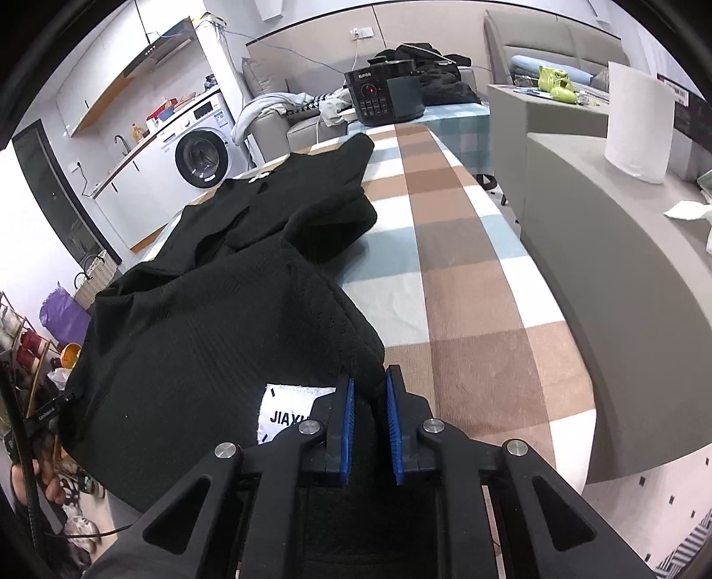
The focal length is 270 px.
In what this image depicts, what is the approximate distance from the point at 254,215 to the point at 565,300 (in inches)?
17.46

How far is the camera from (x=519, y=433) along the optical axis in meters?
0.127

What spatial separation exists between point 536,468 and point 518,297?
0.152 meters

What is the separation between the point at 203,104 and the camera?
4.514 feet

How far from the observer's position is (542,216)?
29.3 cm

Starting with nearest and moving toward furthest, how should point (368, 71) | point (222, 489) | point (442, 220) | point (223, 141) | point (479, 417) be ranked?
point (222, 489), point (479, 417), point (442, 220), point (368, 71), point (223, 141)

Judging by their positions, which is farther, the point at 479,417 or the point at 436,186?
the point at 436,186

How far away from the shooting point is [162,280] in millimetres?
335

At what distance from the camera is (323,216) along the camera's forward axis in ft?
0.685

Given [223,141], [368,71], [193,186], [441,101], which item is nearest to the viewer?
[368,71]

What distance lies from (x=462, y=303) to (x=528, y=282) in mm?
60

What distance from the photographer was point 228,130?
1590 mm

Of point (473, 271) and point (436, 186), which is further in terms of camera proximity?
point (436, 186)

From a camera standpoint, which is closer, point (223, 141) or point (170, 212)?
point (223, 141)

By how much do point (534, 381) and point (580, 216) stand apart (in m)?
0.195

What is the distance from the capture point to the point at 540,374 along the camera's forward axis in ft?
0.470

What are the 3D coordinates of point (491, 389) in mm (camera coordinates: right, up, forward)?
(76, -51, 149)

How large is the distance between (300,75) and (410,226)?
2441 mm

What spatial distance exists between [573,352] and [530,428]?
62 mm

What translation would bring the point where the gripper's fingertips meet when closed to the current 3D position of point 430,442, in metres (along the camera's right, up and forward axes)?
(0.018, -0.005, -0.056)

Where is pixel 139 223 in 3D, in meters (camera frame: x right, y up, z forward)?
(-2.478, 0.907, 2.102)

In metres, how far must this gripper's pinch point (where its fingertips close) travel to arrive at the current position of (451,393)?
0.059

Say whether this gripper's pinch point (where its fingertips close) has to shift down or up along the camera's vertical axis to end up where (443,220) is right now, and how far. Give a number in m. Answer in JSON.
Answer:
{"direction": "up", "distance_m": 0.124}

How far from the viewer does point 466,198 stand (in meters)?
0.280

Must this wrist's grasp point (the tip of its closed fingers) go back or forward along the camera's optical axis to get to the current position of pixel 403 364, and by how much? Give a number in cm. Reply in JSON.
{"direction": "forward", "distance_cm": 4.7}

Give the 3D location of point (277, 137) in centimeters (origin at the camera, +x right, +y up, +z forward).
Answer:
(-59.6, 112.4, 149.8)

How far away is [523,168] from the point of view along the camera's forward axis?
589 mm
